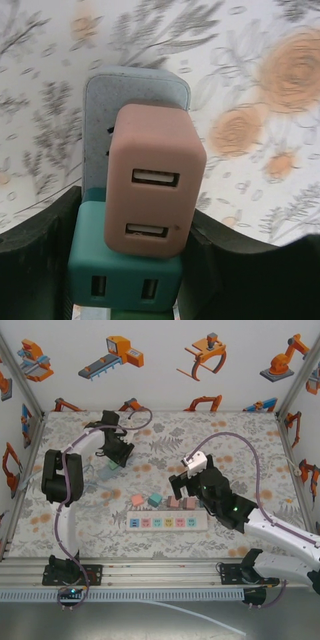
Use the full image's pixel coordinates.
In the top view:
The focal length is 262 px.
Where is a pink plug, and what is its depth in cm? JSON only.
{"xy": [154, 179], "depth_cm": 7.7}
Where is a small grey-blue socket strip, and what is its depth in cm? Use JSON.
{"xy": [135, 83], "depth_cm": 10.5}
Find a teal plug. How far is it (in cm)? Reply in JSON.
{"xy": [124, 266], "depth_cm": 8.8}
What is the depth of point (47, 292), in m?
0.08
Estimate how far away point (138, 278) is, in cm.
8.9
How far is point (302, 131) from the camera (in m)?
0.15
